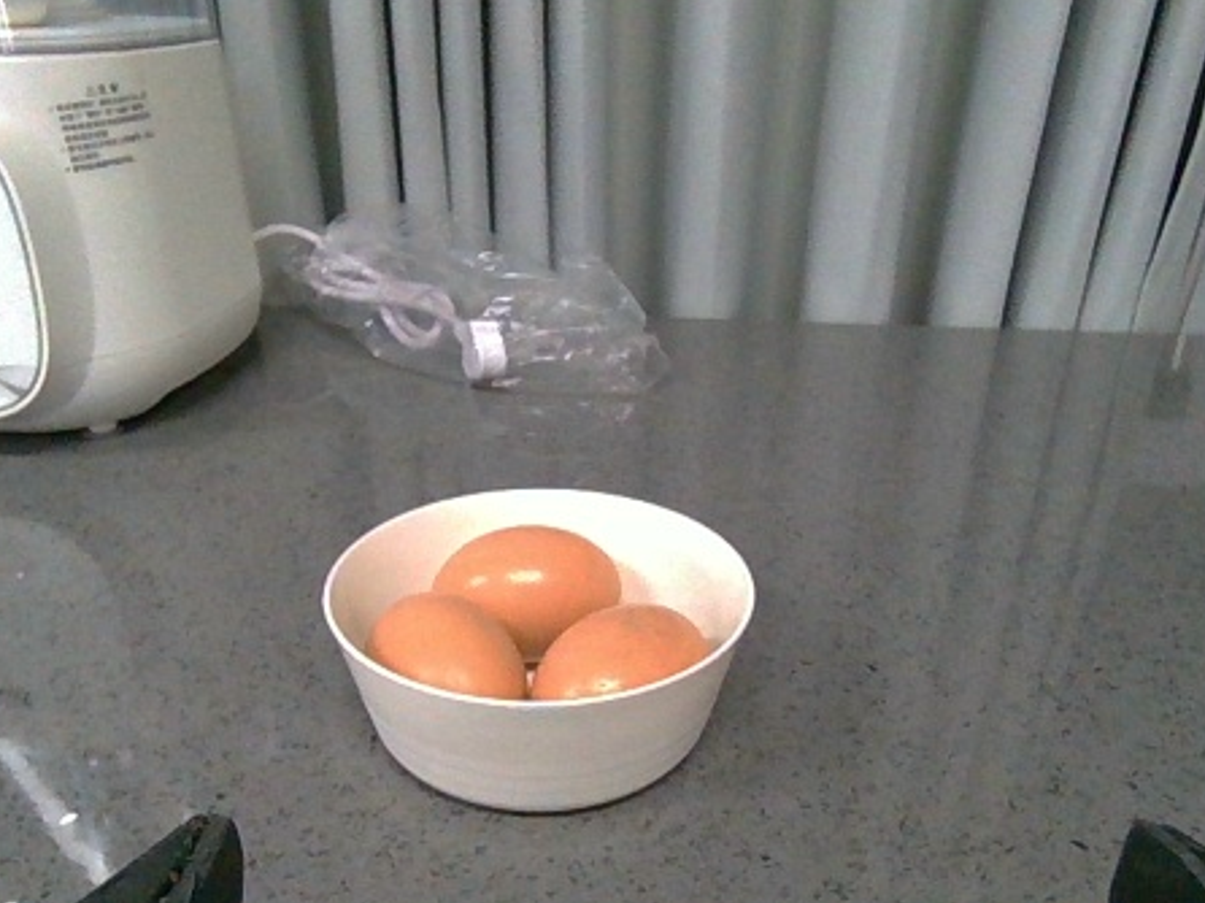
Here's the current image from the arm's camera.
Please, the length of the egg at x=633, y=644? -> 1.7 inches
